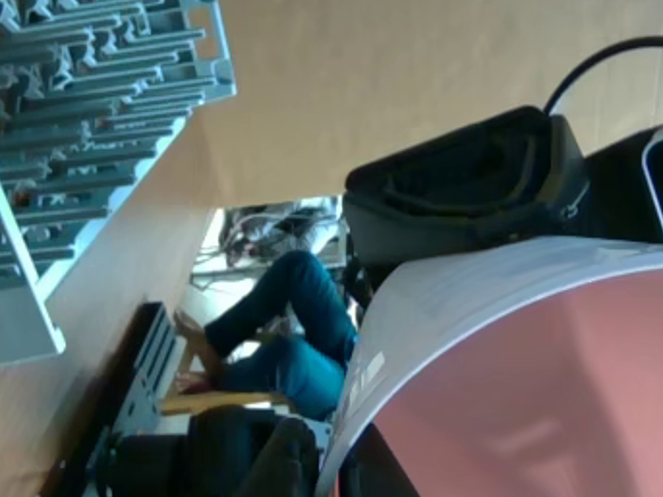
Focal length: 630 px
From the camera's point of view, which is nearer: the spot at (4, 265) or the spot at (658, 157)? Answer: spot at (658, 157)
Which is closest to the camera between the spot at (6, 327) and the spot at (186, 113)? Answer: spot at (6, 327)
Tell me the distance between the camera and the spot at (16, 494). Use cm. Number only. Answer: 44.6
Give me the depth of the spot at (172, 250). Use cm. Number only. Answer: 78.7
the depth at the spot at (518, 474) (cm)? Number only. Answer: 13.7
